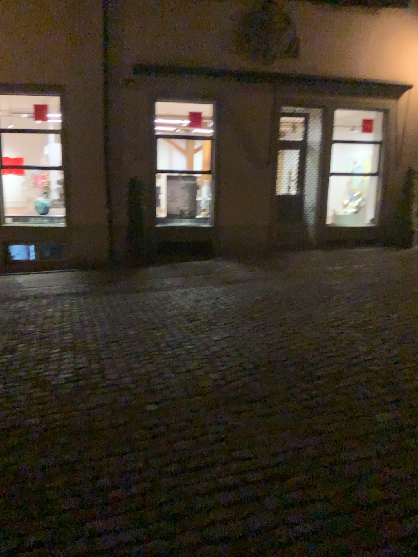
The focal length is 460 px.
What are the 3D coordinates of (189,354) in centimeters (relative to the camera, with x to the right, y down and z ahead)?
(-19, 84, 473)

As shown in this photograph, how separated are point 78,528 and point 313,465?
133 centimetres

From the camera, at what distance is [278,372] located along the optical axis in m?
4.20

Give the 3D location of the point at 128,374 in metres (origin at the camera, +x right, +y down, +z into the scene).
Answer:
(-0.73, 0.94, 4.25)

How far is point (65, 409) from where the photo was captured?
3.59m

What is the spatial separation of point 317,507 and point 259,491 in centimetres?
31

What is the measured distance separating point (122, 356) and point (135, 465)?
202 centimetres

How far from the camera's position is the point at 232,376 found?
4.12 metres

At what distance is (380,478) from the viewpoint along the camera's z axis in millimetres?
2535

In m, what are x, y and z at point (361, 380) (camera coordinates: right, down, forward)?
(1.30, 0.92, 3.91)

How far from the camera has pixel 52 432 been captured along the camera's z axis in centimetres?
324

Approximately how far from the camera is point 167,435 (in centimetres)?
310

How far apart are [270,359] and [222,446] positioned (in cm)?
173

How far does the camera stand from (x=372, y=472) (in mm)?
2600

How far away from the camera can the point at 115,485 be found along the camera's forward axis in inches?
102

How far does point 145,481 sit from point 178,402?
1021 mm

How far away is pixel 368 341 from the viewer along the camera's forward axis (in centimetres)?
494
